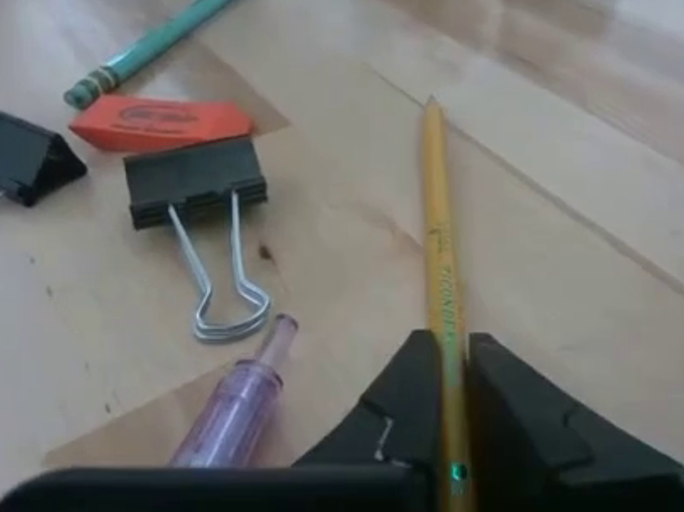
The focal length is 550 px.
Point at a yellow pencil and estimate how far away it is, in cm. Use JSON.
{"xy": [435, 241], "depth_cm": 14.3}
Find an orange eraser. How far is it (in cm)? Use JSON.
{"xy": [160, 121], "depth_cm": 17.6}
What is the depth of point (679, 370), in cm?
11.7
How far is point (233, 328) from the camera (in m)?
0.128
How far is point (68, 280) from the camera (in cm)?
14.4
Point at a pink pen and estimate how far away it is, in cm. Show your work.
Pixel: (229, 414)
Endpoints: (219, 383), (271, 415)
Span in pixels = √((271 − 219)² + (415 − 383)²) = 61 px
Real span ≈ 1.2 cm
Depth = focal length × real span ÷ span in pixels = 550 × 1.2 ÷ 61 = 10.8 cm
